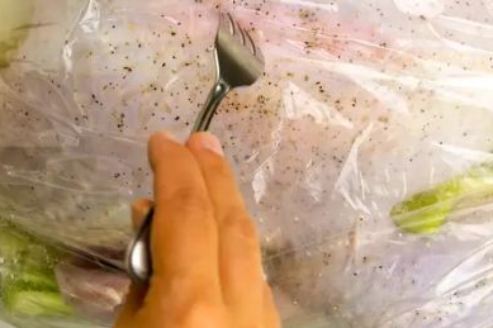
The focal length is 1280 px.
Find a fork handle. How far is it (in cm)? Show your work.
Position in the image: (145, 231)
Opposite edges: (132, 279), (221, 79)
Apparent size = sqrt((221 - 132)^2 + (279 - 79)^2) = 219 px
Actual size ≈ 8.7 cm
Depth = focal length * actual size / apparent size = 1280 * 8.7 / 219 = 50.8 cm
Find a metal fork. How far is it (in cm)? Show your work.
Position in the image: (228, 77)
Opposite edges: (132, 277), (246, 32)
Apparent size = sqrt((246 - 132)^2 + (277 - 32)^2) = 270 px
Actual size ≈ 13.3 cm
Depth = focal length * actual size / apparent size = 1280 * 13.3 / 270 = 63.1 cm
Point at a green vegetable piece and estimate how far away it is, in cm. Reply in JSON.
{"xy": [473, 188], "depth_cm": 66.6}
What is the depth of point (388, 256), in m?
0.665
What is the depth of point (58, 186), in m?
0.667
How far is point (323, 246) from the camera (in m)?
0.665
